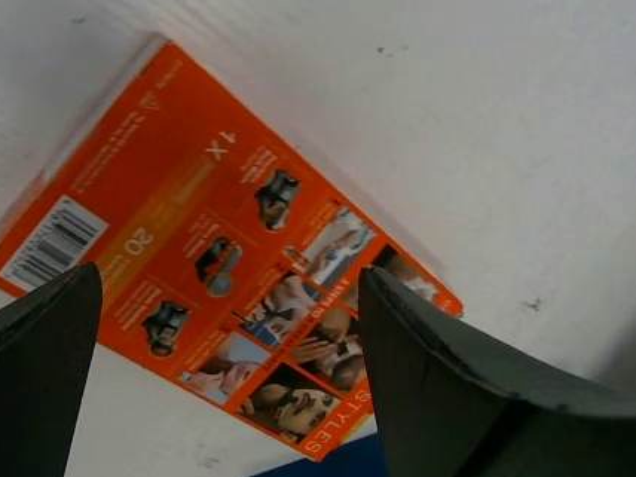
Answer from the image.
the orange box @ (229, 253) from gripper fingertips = 2.5 inches
